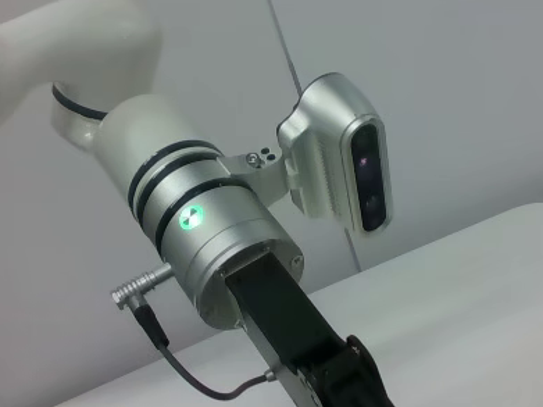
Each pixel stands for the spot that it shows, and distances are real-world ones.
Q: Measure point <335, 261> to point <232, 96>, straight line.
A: Roughly 217 mm
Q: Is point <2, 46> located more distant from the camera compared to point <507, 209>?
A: No
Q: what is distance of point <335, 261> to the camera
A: Roughly 941 mm
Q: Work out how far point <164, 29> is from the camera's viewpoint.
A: Roughly 866 mm
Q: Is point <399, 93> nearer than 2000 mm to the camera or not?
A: Yes
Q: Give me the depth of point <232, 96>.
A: Roughly 895 mm
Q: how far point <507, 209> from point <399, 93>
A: Roughly 186 mm
